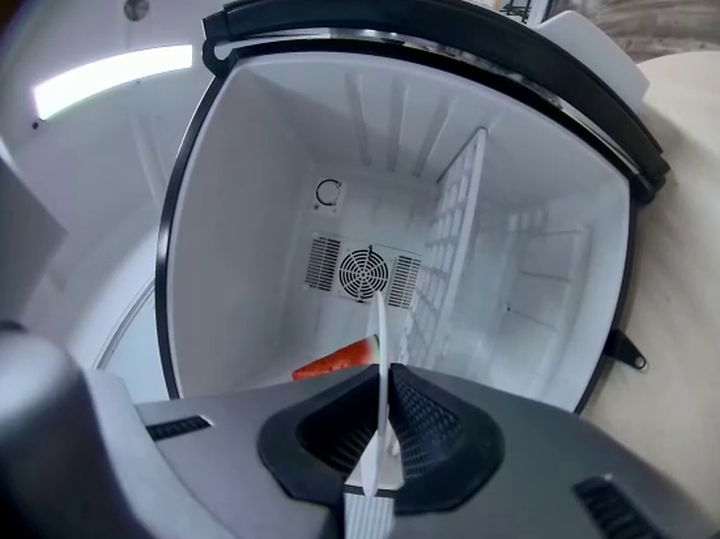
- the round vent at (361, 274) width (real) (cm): 8
